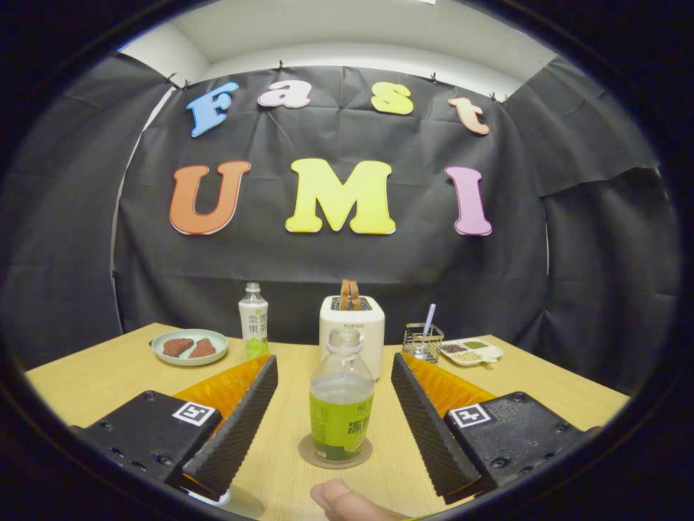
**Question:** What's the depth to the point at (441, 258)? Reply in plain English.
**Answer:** Roughly 707 millimetres.

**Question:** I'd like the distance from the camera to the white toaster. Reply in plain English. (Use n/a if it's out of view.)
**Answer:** Depth: 399 millimetres.

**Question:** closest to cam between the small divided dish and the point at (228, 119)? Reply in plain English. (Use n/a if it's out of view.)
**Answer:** It's the small divided dish.

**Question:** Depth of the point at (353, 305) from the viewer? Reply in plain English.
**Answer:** 475 millimetres, roughly.

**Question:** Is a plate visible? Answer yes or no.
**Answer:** Yes

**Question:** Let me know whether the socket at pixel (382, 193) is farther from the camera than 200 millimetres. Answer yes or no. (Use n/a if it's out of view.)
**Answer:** n/a

